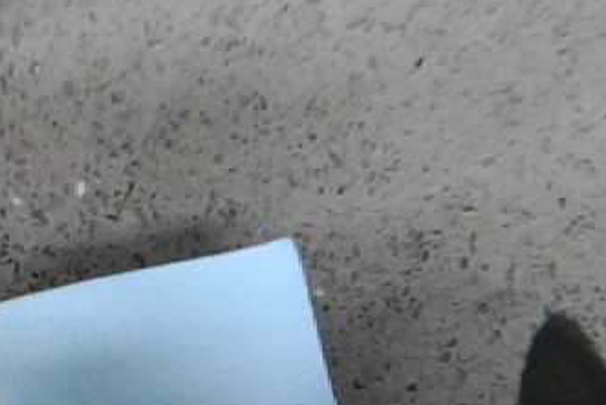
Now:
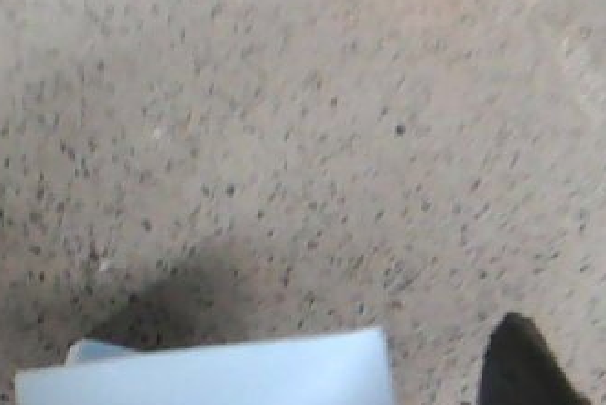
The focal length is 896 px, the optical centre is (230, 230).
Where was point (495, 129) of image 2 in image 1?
out of view
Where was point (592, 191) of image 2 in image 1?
out of view
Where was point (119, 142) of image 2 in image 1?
out of view
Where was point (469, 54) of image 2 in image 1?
out of view
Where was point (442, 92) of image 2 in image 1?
out of view
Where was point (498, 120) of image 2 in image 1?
out of view
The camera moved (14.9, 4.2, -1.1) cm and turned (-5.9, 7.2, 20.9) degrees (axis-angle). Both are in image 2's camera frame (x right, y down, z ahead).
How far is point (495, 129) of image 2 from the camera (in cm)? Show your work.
Same point in image 1: out of view, so can't triangulate
Depth ~ 28.9 cm
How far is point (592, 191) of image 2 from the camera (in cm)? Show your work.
Same point in image 1: out of view, so can't triangulate
Depth ~ 29.4 cm
